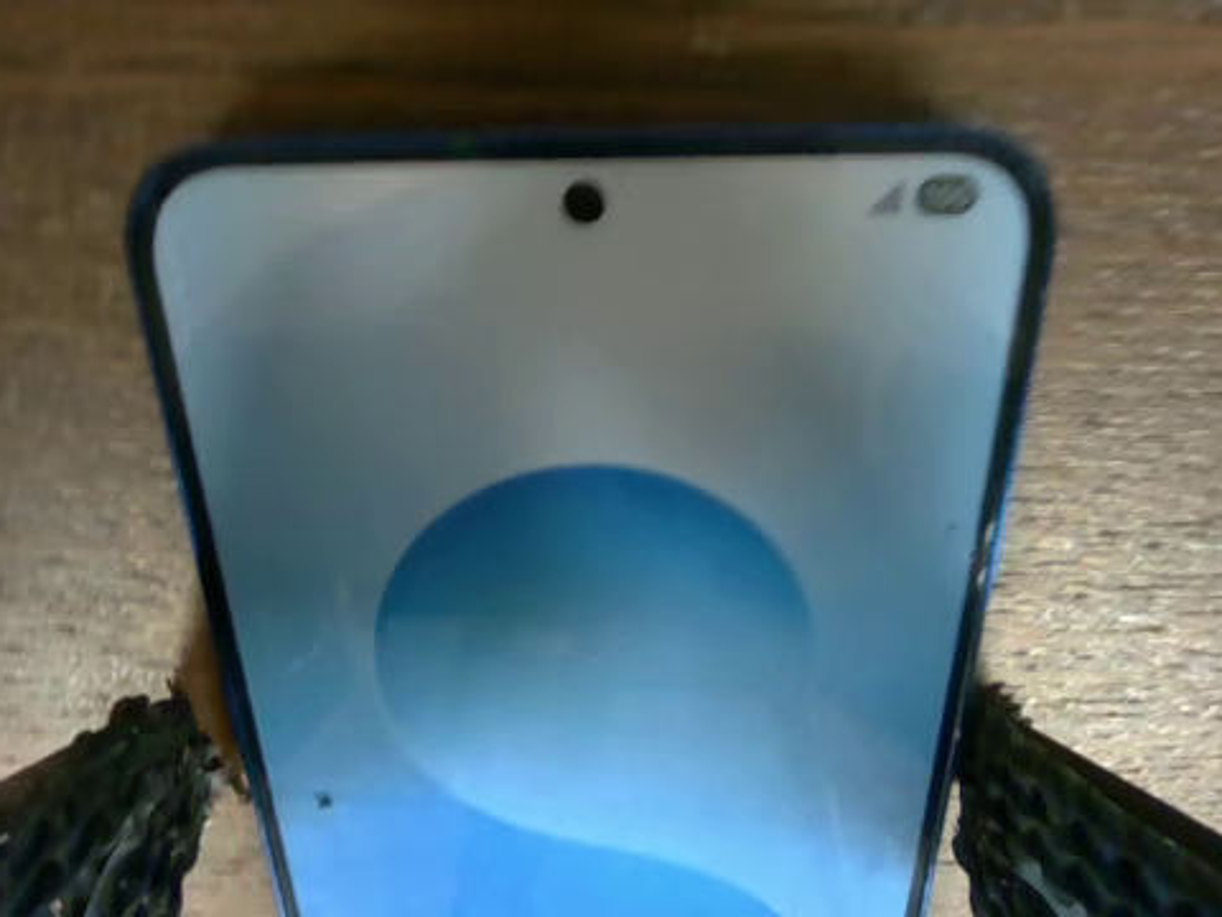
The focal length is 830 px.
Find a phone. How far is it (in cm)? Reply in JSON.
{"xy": [594, 378], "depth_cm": 7.2}
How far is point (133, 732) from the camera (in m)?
0.084
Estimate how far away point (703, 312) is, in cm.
6.9
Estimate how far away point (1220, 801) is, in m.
0.102
